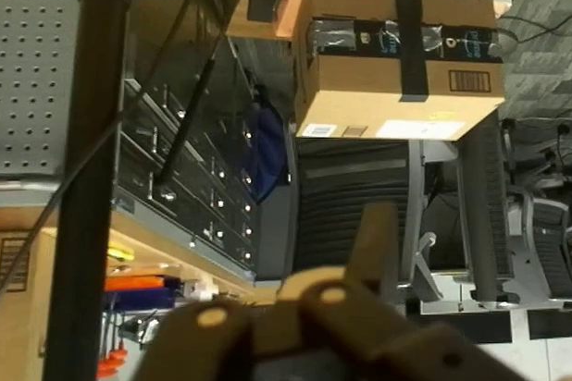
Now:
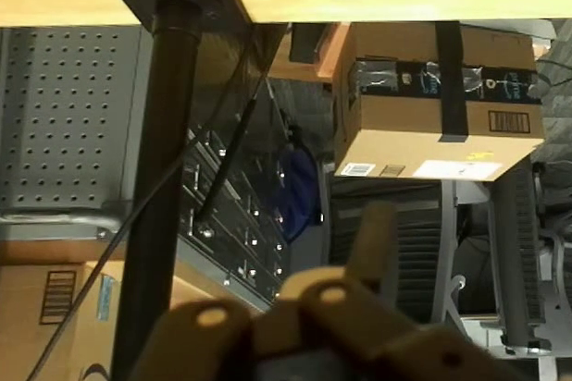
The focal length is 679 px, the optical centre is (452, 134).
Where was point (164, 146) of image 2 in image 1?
[95, 116]
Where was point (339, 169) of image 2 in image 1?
[300, 131]
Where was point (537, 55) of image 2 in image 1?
[498, 12]
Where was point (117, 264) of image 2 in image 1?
hidden
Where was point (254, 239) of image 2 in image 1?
[220, 201]
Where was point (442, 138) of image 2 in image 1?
[403, 98]
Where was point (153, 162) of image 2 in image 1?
[81, 131]
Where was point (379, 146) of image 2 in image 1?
[338, 107]
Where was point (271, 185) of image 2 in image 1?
[237, 145]
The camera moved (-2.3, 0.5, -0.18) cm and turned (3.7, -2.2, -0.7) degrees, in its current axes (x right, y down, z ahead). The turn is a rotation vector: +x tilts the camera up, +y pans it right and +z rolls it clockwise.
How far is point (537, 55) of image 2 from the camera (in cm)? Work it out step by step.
In image 1: (498, 12)
Lens distortion: small
Without the rotation = (498, 12) rotated by (-3.7, 2.2, 0.7) degrees = (525, 57)
Disparity in x = 525 - 537 = -12 px
Pixels from centre = 525 - 452 = 73 px
Depth = (focal length × move right - pixels from centre × move ahead) / disparity = (679 × (-2.3) - 73 × (-0.18)) / (-12) = (-1561.7 - (-13.14)) / (-12) = -1548.56 / (-12) = 129.0 cm
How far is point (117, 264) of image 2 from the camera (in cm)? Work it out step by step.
In image 1: hidden, so can't triangulate
Estimated depth ≈ 101.9 cm
